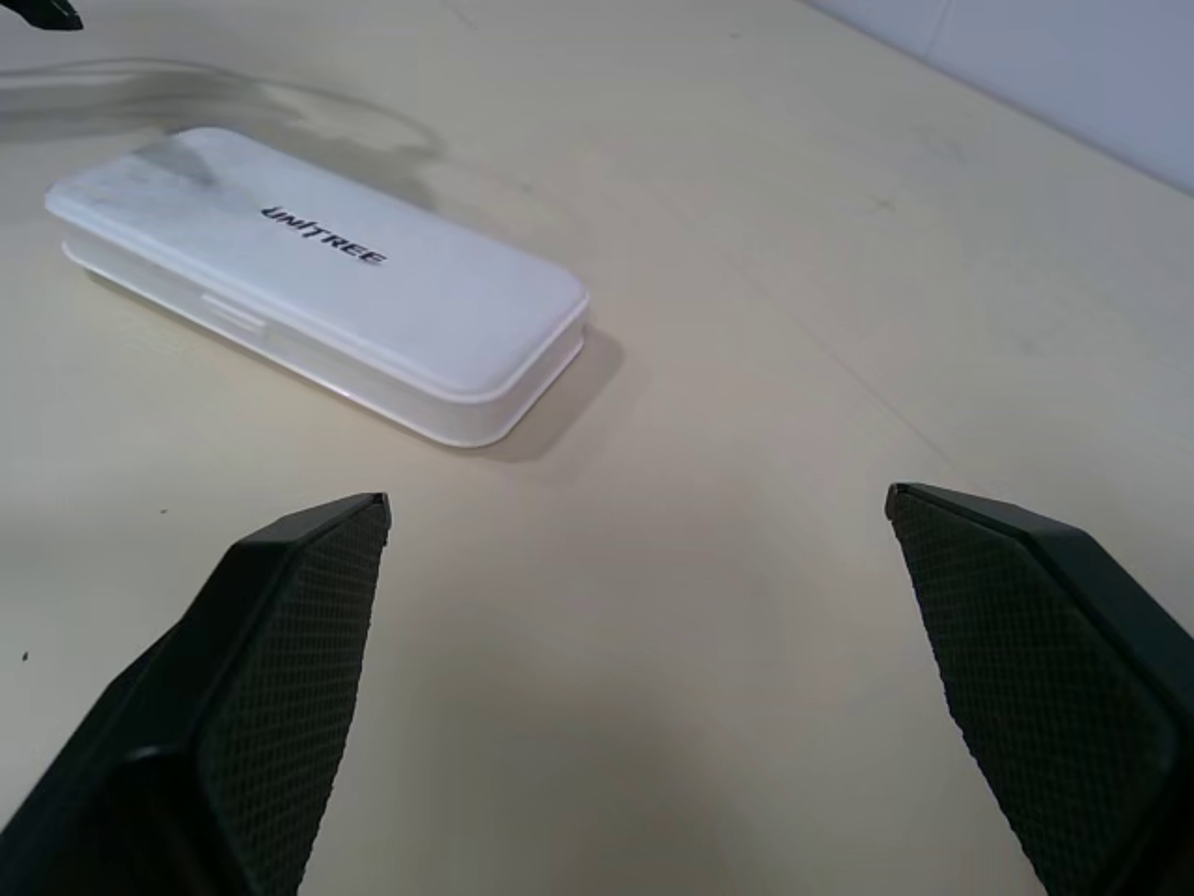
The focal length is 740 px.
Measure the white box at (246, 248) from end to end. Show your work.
True span ≈ 17.0 cm
Opposite edges: (75, 176), (555, 378)
Span in pixels = √((555 − 75)² + (378 − 176)²) = 521 px
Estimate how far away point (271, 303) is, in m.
0.212
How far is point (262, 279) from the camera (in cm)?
21.7
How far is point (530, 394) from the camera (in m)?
0.231
